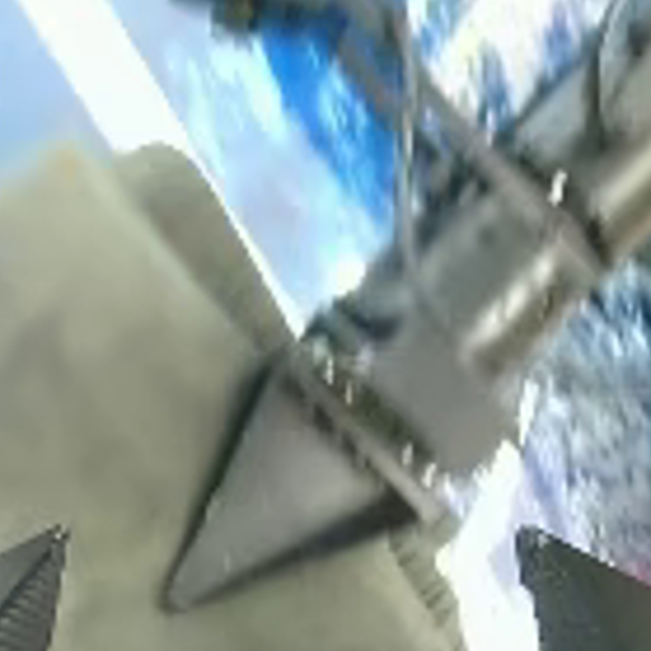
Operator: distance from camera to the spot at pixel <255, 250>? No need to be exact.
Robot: About 0.45 meters
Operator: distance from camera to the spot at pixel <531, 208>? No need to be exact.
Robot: About 0.29 meters
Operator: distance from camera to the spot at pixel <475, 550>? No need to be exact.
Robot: About 0.46 meters
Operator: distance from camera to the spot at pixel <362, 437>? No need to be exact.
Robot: About 0.28 meters
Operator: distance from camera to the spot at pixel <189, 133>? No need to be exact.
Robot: About 0.45 meters
